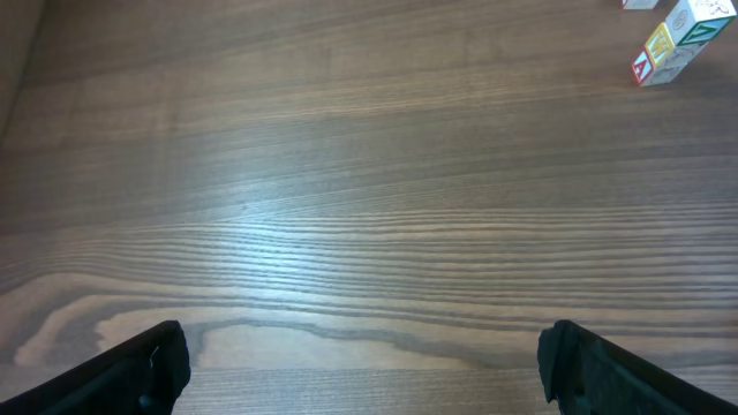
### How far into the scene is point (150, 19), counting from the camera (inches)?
21.3 inches

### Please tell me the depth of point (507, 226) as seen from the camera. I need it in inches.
14.4 inches

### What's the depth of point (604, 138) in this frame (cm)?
37.5 centimeters

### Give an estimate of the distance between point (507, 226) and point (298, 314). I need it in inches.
8.9 inches

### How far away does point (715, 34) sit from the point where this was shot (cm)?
31.7 centimeters

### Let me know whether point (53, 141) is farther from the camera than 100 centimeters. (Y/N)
N

